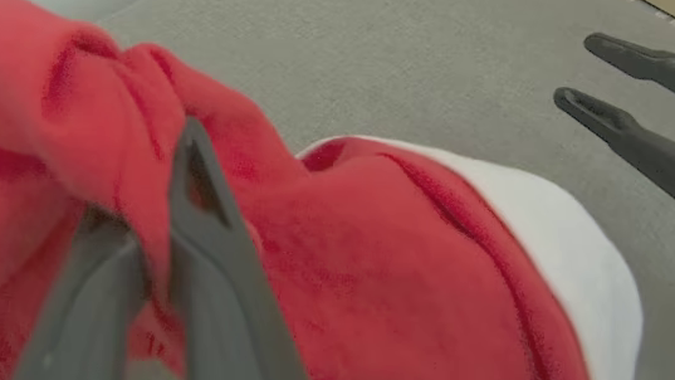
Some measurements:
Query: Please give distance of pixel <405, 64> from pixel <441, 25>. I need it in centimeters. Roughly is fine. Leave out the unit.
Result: 7
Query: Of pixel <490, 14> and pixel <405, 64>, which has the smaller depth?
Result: pixel <405, 64>
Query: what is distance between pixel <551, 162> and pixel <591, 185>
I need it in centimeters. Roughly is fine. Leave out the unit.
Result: 3
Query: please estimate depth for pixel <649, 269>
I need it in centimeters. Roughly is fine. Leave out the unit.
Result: 43
